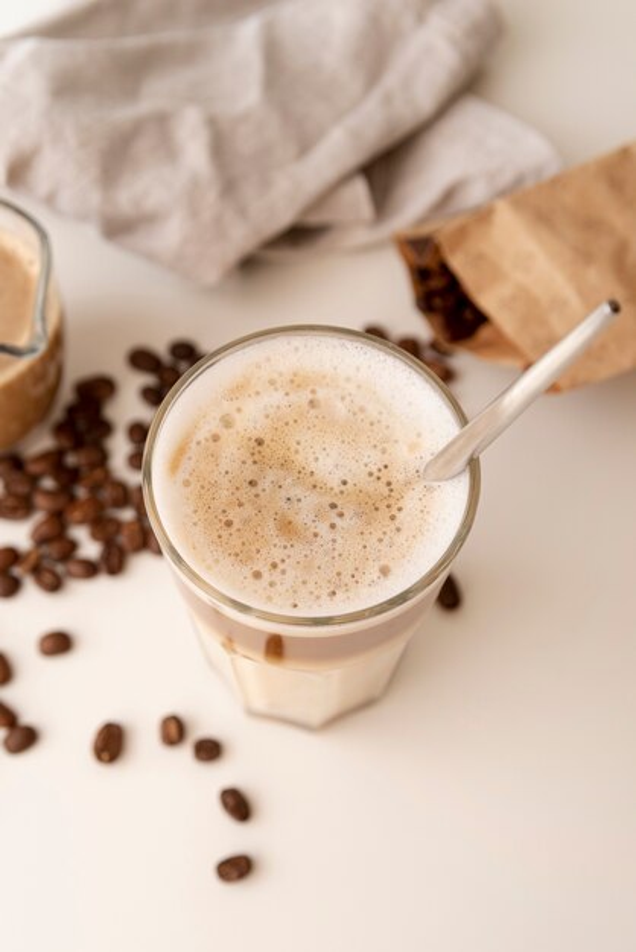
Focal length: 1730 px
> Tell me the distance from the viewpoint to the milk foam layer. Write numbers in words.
Forty-six centimetres
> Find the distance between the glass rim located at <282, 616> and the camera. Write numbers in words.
Forty-three centimetres
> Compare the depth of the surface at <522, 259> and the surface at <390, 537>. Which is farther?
The surface at <522, 259>
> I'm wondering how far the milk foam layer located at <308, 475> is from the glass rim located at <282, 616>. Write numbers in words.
Five centimetres
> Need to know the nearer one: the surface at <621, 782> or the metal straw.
The metal straw
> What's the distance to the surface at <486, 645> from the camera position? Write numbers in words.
Fifty-four centimetres
